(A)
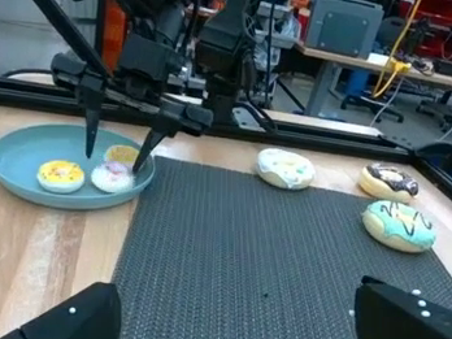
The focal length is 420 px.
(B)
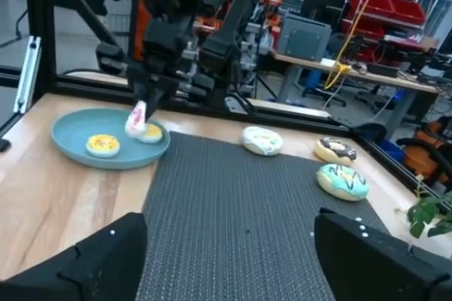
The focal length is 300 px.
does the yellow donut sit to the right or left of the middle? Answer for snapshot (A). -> left
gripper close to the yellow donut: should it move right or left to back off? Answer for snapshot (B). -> right
